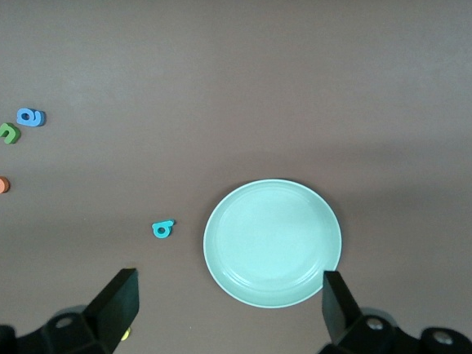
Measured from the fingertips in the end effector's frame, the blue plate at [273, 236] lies 42 mm right, 87 mm down and 301 mm forward.
